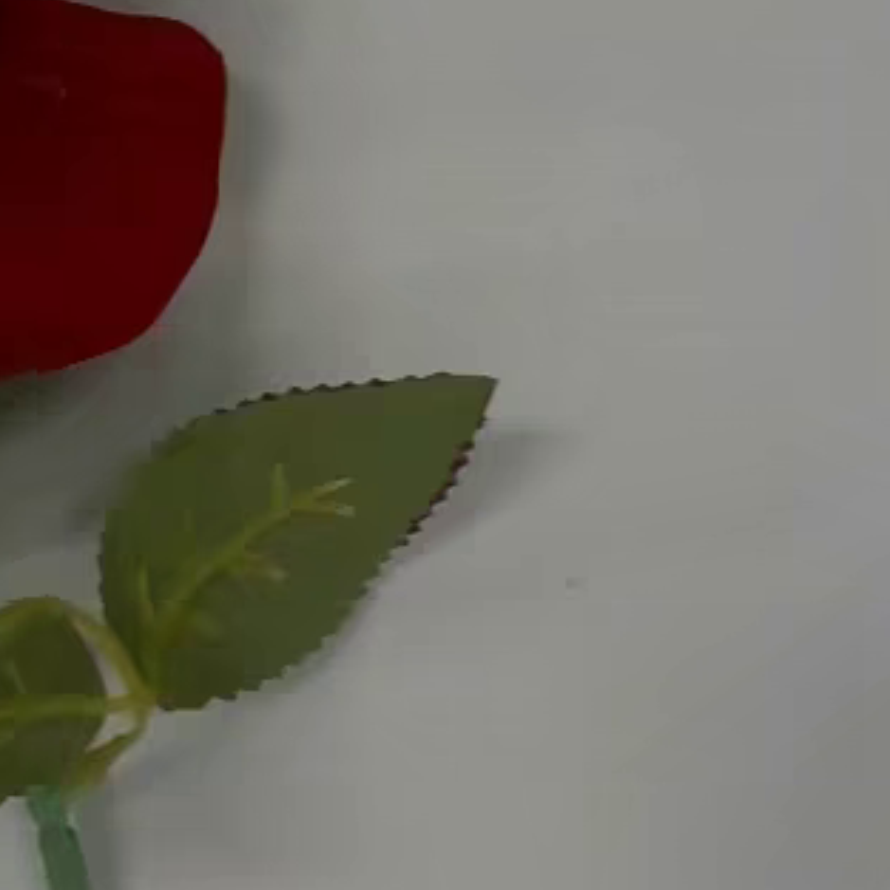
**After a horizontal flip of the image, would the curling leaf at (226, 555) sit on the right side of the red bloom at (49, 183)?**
no

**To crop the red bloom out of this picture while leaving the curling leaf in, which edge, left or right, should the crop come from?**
left

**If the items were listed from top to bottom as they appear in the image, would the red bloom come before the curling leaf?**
yes

